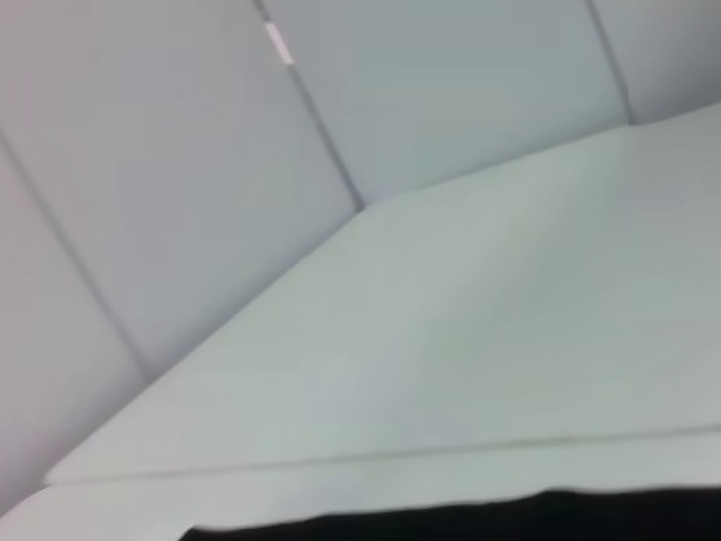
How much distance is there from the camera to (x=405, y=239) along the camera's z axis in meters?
1.125

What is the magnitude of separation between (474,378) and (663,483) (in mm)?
228

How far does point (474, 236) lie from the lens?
101.1 centimetres

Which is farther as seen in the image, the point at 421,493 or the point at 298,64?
the point at 298,64

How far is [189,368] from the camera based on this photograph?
1.075 m

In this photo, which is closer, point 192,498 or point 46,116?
point 192,498

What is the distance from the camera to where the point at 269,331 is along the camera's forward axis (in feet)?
3.455

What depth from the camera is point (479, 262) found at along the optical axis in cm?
92.5

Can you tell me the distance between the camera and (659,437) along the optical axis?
0.525 m

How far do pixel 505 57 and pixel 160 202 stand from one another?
1.358ft

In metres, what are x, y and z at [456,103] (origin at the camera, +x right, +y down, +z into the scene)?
(0.113, -0.197, 1.196)

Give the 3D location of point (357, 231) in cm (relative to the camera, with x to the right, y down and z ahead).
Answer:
(-0.4, -4.9, 125.7)

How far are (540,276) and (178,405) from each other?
37.5cm

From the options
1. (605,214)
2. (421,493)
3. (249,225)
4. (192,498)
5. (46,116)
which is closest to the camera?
(421,493)

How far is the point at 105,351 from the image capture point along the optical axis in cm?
108.2

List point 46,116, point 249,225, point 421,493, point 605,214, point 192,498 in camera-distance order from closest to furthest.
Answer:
point 421,493, point 192,498, point 605,214, point 46,116, point 249,225

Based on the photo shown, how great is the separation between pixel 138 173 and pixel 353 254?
0.824 ft

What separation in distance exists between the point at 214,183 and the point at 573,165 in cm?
41.4

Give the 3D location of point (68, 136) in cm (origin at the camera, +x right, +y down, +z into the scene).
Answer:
(-29.8, -13.7, 107.4)

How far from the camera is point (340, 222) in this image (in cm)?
131.9

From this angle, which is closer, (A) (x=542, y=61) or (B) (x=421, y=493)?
(B) (x=421, y=493)

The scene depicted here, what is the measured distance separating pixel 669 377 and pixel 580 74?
59.7 centimetres

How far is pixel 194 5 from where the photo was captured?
118.9 centimetres
